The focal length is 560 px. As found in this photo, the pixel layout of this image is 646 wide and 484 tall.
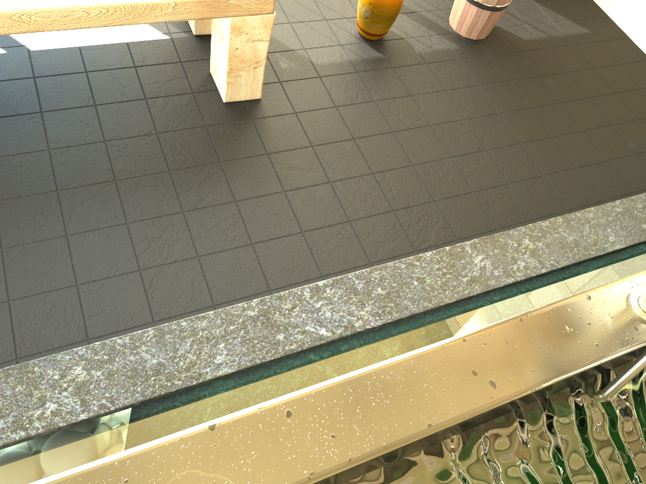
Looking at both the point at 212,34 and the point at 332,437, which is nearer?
the point at 332,437

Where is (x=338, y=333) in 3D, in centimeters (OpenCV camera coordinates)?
(4, 25, 139)

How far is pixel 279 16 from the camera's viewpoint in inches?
86.1

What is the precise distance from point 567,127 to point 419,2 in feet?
2.76

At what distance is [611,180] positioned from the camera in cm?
203

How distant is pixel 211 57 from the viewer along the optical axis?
1883 millimetres

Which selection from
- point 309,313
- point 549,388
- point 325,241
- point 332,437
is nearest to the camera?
point 332,437

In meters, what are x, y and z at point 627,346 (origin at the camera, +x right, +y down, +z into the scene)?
(0.39, 0.15, 0.72)

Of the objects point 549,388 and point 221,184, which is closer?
point 549,388

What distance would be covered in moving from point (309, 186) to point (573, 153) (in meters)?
1.04

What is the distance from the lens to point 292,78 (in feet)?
6.57

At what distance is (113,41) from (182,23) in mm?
260

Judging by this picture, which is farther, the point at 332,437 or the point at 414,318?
the point at 414,318

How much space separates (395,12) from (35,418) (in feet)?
5.79

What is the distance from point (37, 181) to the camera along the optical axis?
1560 millimetres

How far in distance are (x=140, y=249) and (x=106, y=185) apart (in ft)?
0.79

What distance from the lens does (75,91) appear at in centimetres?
177

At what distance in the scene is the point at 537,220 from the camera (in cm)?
185

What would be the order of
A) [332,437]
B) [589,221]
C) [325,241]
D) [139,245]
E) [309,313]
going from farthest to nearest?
[589,221], [325,241], [139,245], [309,313], [332,437]

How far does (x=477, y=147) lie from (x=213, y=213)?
0.98 m

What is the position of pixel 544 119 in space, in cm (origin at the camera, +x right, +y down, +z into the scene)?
(85, -44, 215)

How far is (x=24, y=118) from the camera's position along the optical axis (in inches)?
65.8

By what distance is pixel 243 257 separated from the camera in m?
1.55
